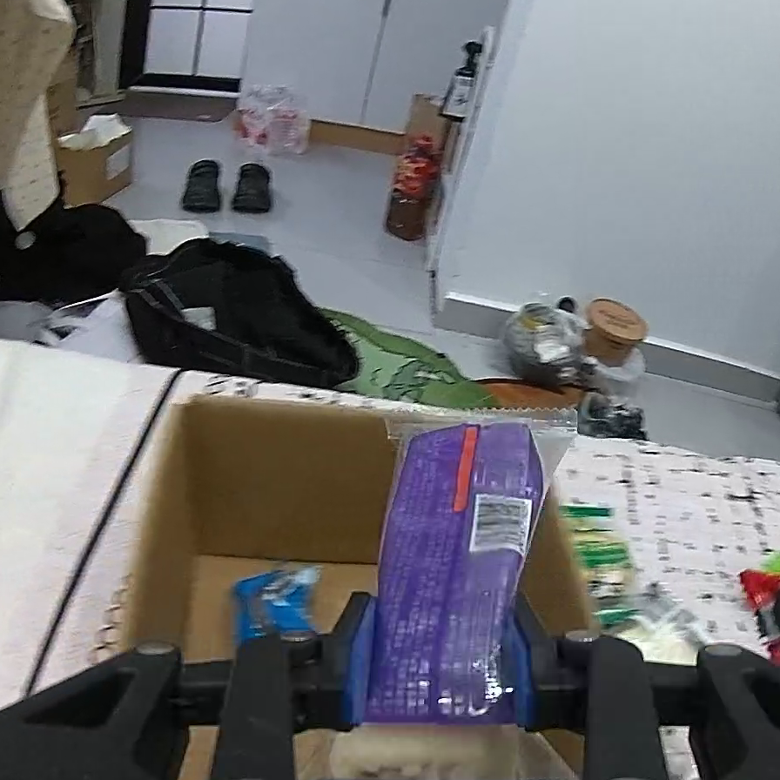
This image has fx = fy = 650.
Which direction, left or right, is a sideways-moving arm going if it passes over the blue packet @ (276, 600) before the long purple snack packet @ (461, 561)?
Answer: Right.
Moving straight at a fixed speed, which of the blue packet @ (276, 600) or the long purple snack packet @ (461, 561) would take the camera fewer seconds to touch?
Answer: The long purple snack packet.
If the blue packet @ (276, 600) were exchanged with the long purple snack packet @ (461, 561), would the blue packet @ (276, 600) have to travel leftward in the camera's view?
Answer: No.
Which way should the black bag @ (231, 326) slide to get closer to the centre of the photo, right or left?
Answer: Right.
Suppose scene points in front of the lens get negative z values. Which object's z is the maximum of the two, the long purple snack packet @ (461, 561) or the blue packet @ (276, 600)?
Answer: The long purple snack packet.
